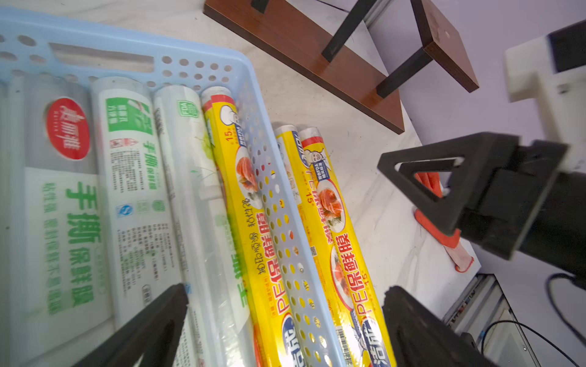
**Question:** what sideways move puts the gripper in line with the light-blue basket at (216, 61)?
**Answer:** 76 mm left

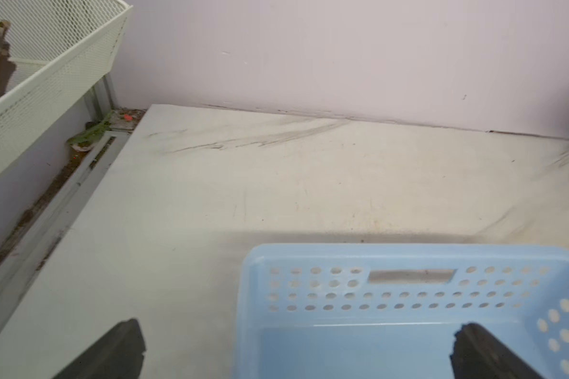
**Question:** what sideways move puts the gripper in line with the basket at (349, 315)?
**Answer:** 40 mm right

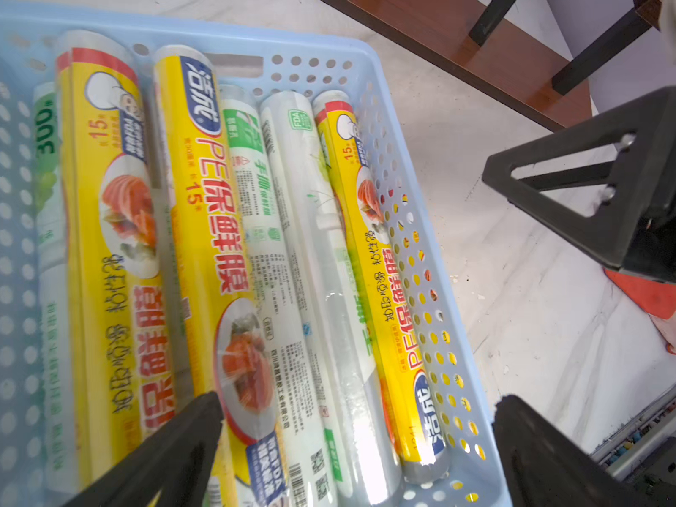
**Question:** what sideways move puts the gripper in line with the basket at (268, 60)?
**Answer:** 74 mm left

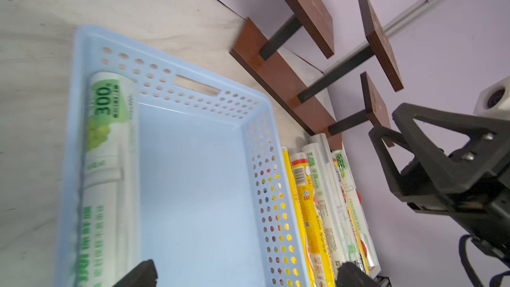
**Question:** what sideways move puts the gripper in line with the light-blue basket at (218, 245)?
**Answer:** 46 mm left

